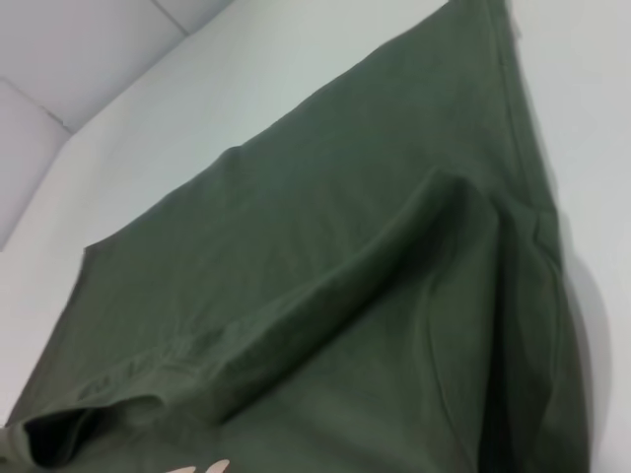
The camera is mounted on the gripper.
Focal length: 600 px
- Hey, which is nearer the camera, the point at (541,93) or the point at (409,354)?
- the point at (409,354)
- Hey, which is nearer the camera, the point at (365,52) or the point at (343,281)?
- the point at (343,281)
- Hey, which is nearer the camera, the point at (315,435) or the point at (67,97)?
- the point at (315,435)
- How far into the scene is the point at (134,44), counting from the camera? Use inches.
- about 43.0in
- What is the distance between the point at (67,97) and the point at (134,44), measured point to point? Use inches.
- about 8.1in
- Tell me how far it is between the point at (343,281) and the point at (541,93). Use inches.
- about 6.3in
